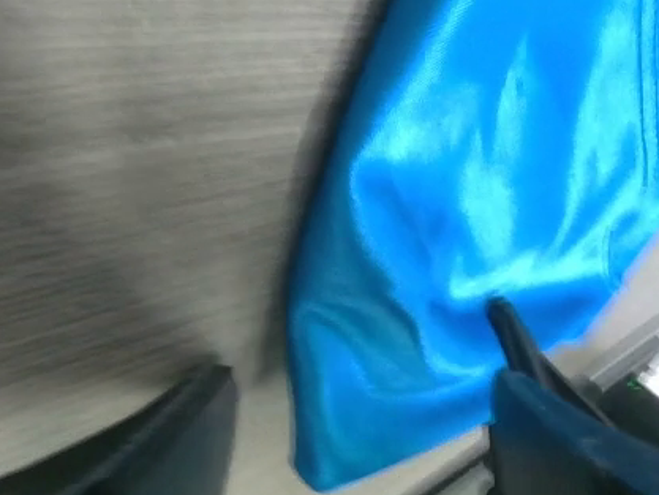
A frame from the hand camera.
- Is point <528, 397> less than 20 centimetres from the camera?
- Yes.
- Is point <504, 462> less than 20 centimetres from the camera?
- Yes.
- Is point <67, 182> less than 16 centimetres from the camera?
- Yes.
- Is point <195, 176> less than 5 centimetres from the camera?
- No.
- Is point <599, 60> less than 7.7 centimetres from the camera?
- No.
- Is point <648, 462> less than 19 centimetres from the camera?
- Yes.
